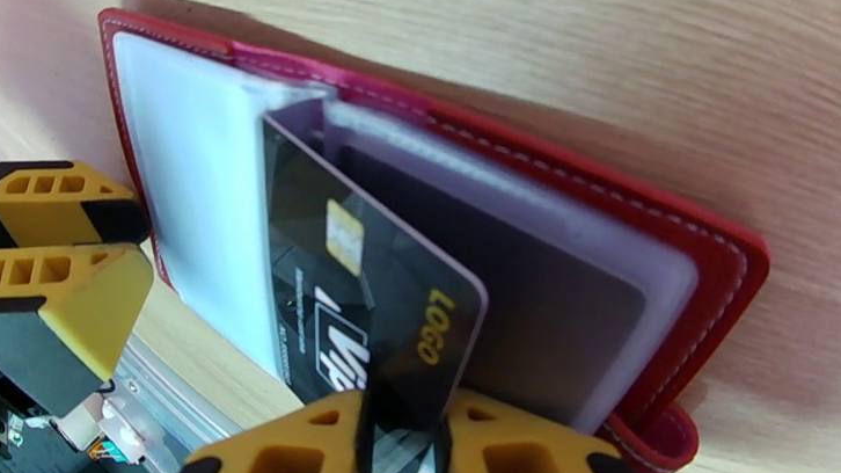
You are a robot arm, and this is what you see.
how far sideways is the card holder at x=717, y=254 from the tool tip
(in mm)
Around 43 mm to the right.
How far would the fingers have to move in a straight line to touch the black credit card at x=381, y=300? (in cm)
Distance is 3.0 cm.
